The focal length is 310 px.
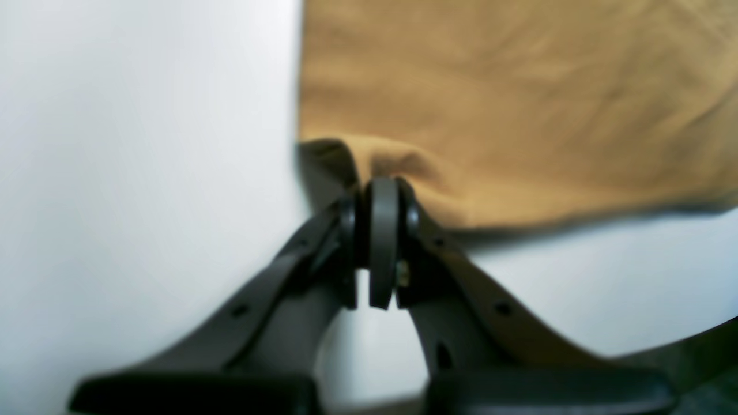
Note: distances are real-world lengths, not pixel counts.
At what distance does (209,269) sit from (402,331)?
0.104 meters

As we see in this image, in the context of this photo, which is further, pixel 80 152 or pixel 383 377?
pixel 383 377

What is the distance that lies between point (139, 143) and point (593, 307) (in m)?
0.286

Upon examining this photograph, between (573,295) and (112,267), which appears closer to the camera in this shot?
(112,267)

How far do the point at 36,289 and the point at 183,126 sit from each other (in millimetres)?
83

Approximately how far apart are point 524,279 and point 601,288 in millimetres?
74

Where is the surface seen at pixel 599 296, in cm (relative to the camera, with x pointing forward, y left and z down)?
(22.5, -16.3, 6.2)

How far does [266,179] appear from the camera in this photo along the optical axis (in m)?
0.135

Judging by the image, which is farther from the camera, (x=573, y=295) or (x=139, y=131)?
(x=573, y=295)

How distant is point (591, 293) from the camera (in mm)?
222

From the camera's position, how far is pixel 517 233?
188 mm

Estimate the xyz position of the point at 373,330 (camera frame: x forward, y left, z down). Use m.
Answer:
(0.169, 0.001, 0.064)

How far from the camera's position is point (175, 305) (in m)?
0.134

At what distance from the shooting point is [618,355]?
0.815 ft

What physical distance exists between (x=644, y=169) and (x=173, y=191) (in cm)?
27.7

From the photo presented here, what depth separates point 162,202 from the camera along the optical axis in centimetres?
12.4

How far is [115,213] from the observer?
0.392 ft

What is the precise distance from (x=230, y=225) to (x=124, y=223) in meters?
0.038

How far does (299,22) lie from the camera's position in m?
0.127

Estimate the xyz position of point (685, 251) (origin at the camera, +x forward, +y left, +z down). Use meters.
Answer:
(0.245, -0.246, 0.032)

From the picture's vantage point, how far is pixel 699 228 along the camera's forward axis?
0.798 feet
